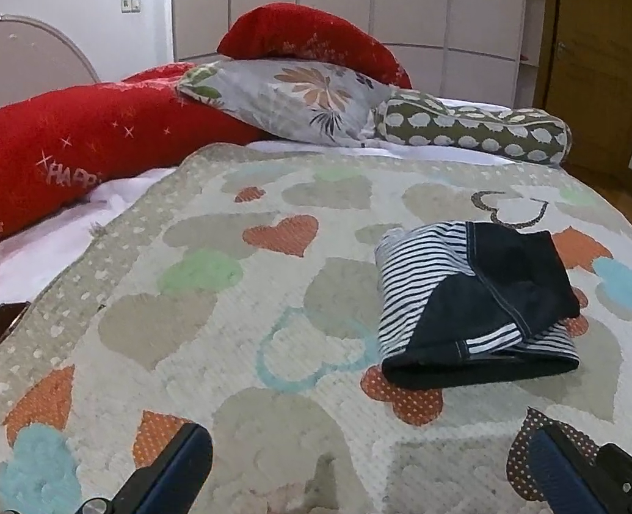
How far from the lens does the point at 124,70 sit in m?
1.740

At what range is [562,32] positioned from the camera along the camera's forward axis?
76.68 inches

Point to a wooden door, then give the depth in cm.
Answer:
(594, 47), 191.4 cm

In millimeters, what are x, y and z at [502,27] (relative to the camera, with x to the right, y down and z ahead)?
(974, -1366, 1664)

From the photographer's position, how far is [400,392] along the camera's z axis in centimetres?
24.6

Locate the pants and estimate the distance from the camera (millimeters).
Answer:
(479, 302), 250 millimeters

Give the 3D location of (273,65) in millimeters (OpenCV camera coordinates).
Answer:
(-108, -435, 771)

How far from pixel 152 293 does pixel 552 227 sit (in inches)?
19.47

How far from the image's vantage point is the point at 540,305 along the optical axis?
240mm

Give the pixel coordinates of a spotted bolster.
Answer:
[471,131]

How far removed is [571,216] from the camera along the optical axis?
18.03 inches

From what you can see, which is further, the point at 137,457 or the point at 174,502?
the point at 137,457

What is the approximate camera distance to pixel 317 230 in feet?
1.472

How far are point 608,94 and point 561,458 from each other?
3.232 metres

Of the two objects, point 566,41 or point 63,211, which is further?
point 566,41

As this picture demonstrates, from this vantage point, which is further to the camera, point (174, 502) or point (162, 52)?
point (162, 52)

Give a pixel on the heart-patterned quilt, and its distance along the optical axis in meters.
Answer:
(263,334), 0.306 meters

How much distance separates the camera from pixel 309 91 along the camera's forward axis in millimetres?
752

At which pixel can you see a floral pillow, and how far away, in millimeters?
(288, 95), 722 millimeters

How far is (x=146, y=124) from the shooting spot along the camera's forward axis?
2.196 feet

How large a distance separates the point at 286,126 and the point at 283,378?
0.603m

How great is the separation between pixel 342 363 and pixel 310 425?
0.189 ft
